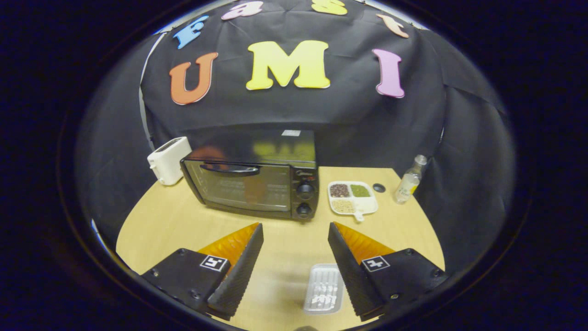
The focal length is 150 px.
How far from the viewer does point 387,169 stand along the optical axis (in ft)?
2.04

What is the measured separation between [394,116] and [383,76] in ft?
0.79

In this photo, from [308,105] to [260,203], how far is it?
1.611ft

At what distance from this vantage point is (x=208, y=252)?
0.246 ft

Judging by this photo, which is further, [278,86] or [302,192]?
[278,86]

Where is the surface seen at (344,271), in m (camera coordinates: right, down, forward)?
(0.035, 0.089, 0.080)

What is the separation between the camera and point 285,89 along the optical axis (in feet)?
1.81

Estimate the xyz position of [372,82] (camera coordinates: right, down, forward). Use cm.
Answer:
(33.6, -44.4, 48.9)

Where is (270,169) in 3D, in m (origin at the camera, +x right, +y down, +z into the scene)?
(-0.054, 0.003, 0.285)

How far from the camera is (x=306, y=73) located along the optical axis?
510 millimetres

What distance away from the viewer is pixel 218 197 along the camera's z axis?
36.3cm

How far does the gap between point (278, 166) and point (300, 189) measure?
0.07 m

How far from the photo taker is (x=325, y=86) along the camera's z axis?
0.54 meters

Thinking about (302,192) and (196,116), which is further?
(196,116)

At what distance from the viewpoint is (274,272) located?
0.24 m

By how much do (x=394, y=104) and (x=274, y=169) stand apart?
0.68 m

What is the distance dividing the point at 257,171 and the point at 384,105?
0.65 metres

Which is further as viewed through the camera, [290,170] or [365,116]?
[365,116]

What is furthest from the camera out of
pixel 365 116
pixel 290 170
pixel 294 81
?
pixel 365 116

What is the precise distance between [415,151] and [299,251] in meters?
0.85

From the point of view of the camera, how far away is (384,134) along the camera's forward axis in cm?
63.5

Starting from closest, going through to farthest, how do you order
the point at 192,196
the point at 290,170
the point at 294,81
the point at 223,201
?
1. the point at 290,170
2. the point at 223,201
3. the point at 192,196
4. the point at 294,81

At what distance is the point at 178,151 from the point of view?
1.612ft
